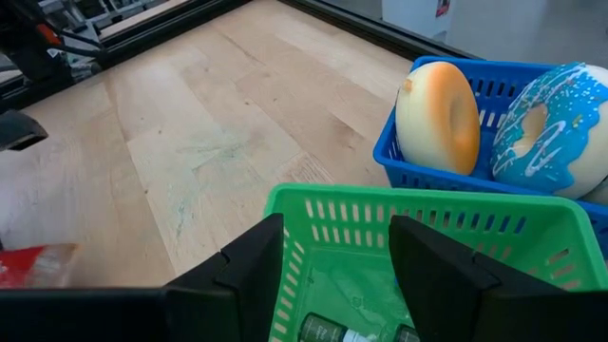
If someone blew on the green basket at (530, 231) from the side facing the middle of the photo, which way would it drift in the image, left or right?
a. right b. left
a
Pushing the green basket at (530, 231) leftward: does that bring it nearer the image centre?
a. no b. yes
b
